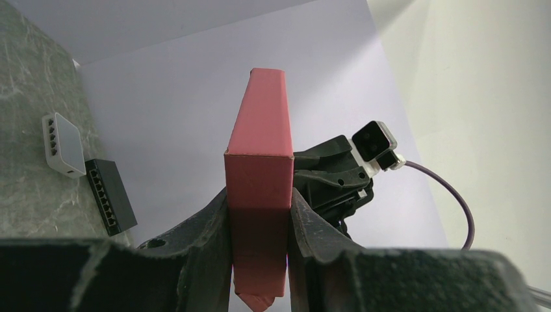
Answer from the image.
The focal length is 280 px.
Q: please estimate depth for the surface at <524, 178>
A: Its depth is about 103.8 cm.
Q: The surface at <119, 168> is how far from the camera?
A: It's roughly 73.6 cm from the lens.
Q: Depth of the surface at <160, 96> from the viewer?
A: 77.8 cm.
